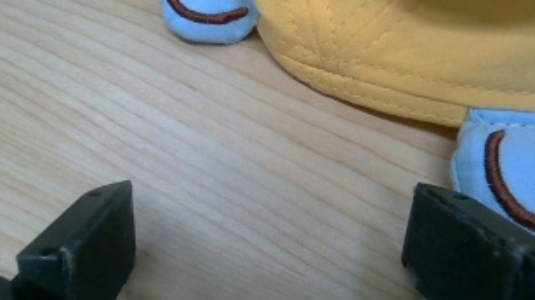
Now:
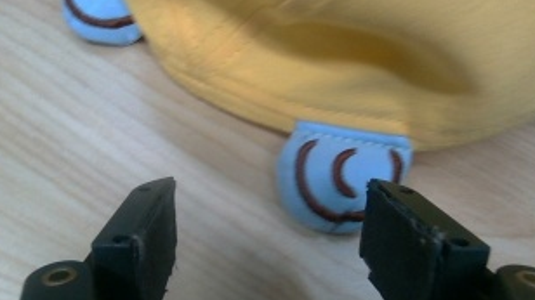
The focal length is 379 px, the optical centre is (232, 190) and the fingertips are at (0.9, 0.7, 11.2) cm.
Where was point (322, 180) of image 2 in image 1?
[527, 180]
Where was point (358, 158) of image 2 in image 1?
out of view
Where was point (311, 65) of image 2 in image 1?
[498, 34]
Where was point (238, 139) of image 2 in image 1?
[382, 139]
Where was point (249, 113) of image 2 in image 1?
[397, 107]
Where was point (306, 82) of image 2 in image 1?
[489, 58]
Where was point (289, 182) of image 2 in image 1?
[479, 184]
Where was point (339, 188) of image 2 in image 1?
out of view
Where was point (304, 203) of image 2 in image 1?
[504, 210]
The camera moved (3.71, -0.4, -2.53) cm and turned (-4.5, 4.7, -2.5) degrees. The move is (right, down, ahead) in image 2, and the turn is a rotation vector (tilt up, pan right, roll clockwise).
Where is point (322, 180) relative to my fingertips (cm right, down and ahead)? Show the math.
Match in image 1: (527, 180)
Lens distortion: small
With the camera's turn undone = (527, 180) rotated by (4.5, -4.7, 2.5) degrees = (482, 163)
Disparity in x = 482 - 322 = 160 px
Pixels from centre = 482 - 232 = 250 px
Depth = (focal length * move right - pixels from centre * move ahead) / disparity = (379 * 3.71 - 250 * (-2.53)) / 160 = (1406.09 - (-632.5)) / 160 = 2038.59 / 160 = 12.7 cm
Right of the camera = (x - centre x) * depth / focal length = (322 - 232) * 12.7 / 379 = 3.0 cm
Down from the camera = (y - centre y) * depth / focal length = (180 - 190) * 12.7 / 379 = -0.3 cm
Offset = (right, down, depth) - fingertips = (3.0, -0.3, 12.7) - (0.9, 0.7, 11.2) = (2.1, -1.0, 1.5) cm
Between the fingers? no
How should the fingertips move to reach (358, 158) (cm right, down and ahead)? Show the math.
Match in image 1: out of view, so can't triangulate
Depth ≈ 12.7 cm
Right of the camera = (x - centre x) * depth / focal length = (358 - 232) * 12.7 / 379 = 4.2 cm
Down from the camera = (y - centre y) * depth / focal length = (158 - 190) * 12.7 / 379 = -1.1 cm
Offset = (right, down, depth) - fingertips = (4.2, -1.1, 12.7) - (0.9, 0.7, 11.2) = (3.3, -1.8, 1.5) cm
Between the fingers? no
